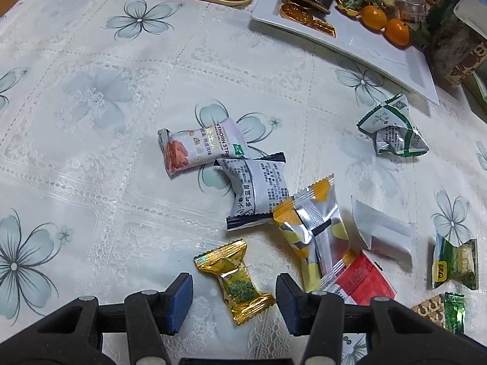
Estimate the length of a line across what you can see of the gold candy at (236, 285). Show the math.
Actual span ≈ 4.9 cm
Opposite edges: (218, 248), (252, 316)
Apparent span = √((252 − 218)² + (316 − 248)²) = 76 px
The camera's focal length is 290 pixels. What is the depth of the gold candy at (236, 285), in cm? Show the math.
Distance = focal length × actual span ÷ apparent span = 290 × 4.9 ÷ 76 = 18.7 cm
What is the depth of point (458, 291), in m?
0.22
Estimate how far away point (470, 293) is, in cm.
22.7
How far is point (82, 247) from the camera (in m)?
0.17
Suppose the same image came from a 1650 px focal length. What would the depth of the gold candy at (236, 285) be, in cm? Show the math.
Distance = focal length × actual span ÷ apparent span = 1650 × 4.9 ÷ 76 = 106.4 cm
